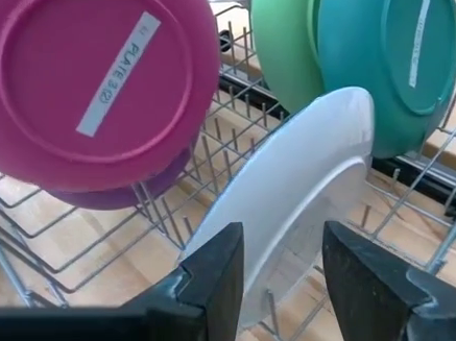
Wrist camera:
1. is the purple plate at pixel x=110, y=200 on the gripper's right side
No.
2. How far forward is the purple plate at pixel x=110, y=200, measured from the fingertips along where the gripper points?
About 20.6 cm.
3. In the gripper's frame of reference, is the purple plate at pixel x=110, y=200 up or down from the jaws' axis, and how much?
7.9 cm down.
